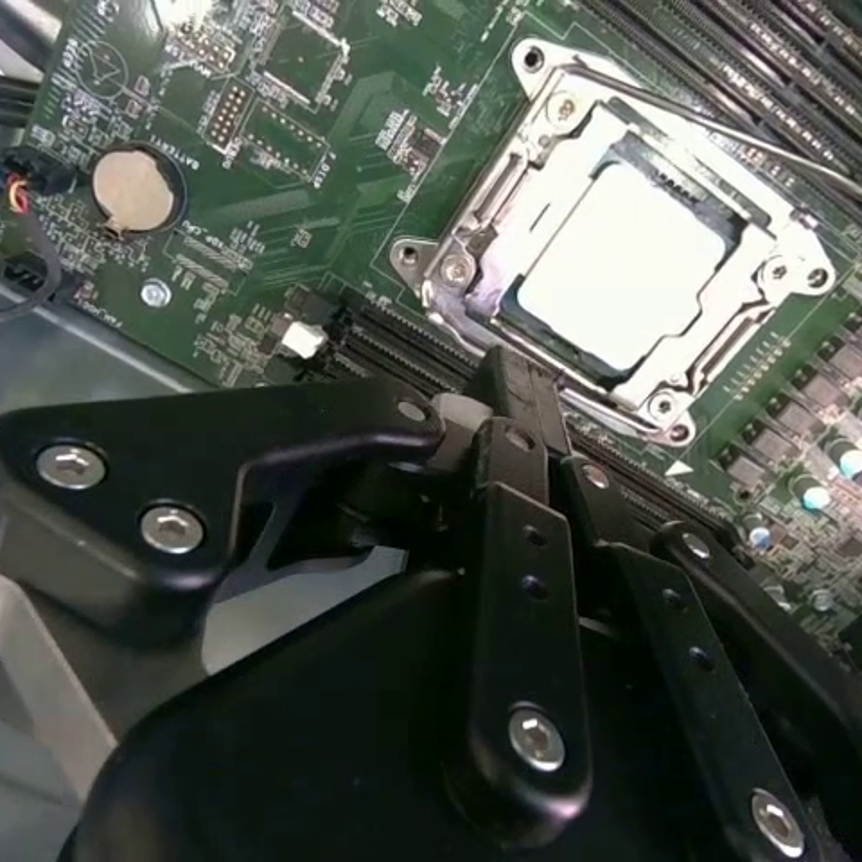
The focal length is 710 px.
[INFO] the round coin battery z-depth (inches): 7.0
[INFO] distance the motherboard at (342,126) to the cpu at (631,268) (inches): 3.2
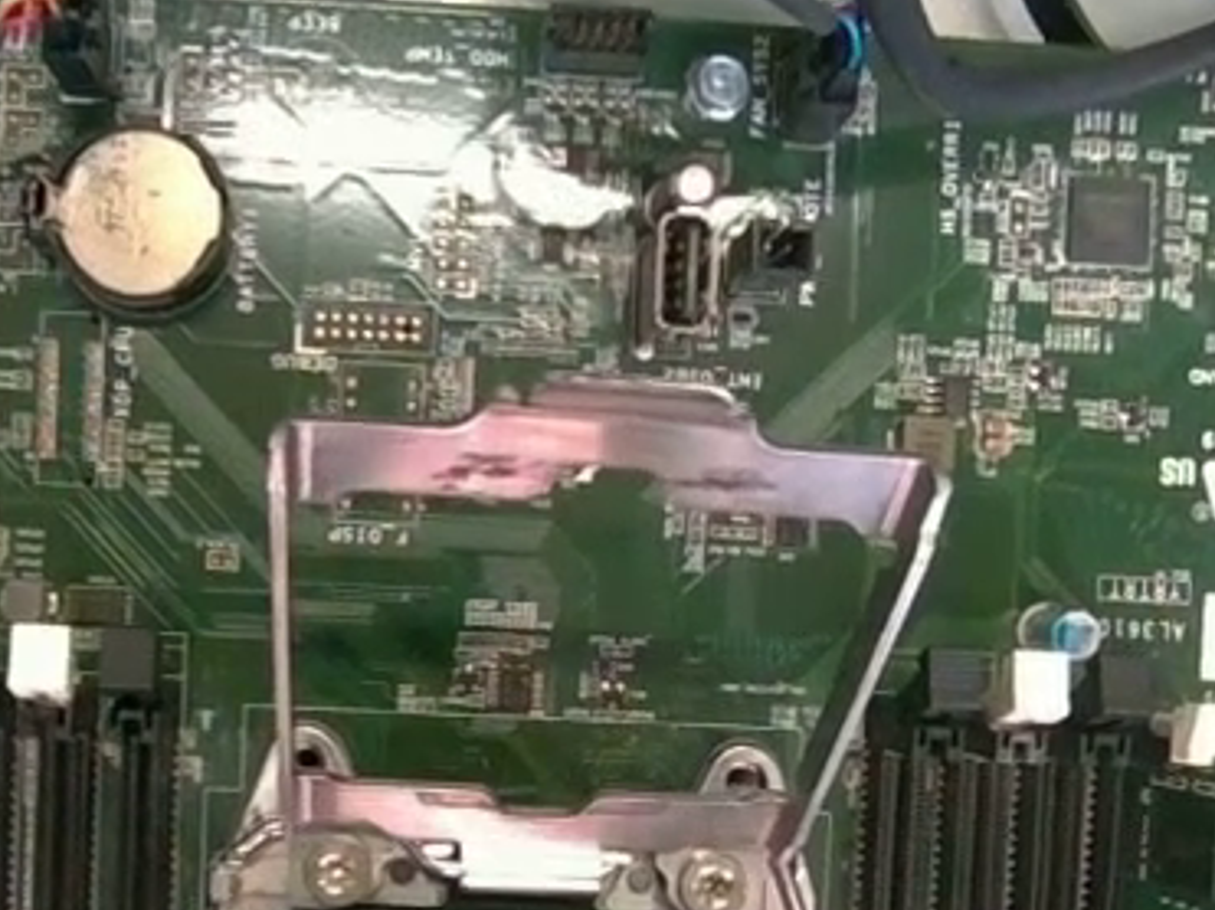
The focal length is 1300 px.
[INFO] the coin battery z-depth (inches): 6.1
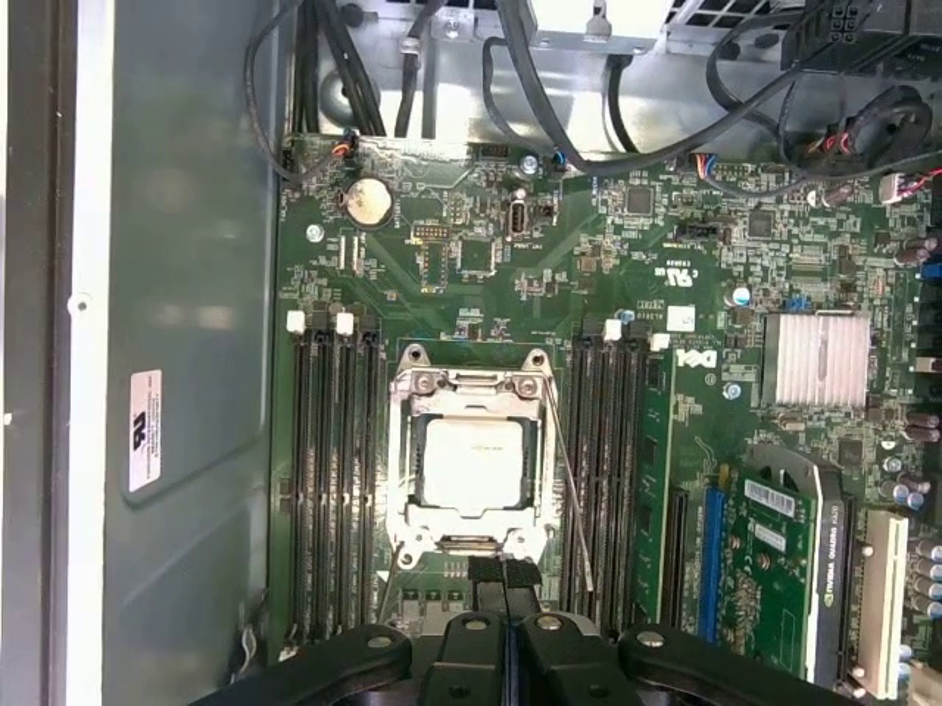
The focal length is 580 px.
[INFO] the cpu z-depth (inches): 10.3
